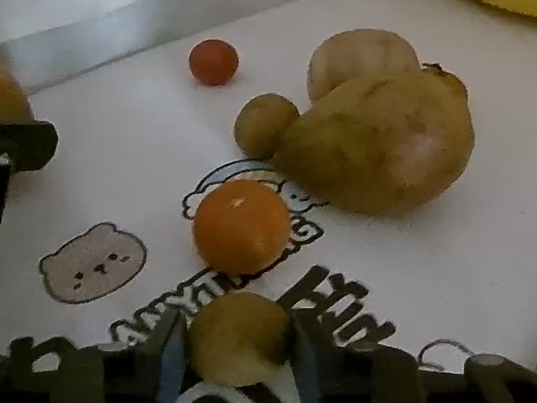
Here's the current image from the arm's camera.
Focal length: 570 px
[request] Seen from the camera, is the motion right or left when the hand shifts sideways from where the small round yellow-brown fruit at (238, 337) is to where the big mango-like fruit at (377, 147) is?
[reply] Right.
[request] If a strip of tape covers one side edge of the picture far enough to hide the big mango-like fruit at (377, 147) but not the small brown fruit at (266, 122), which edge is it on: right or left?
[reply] Right.
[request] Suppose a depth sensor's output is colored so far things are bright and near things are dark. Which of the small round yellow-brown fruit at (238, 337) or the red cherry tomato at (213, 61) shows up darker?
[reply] The small round yellow-brown fruit.
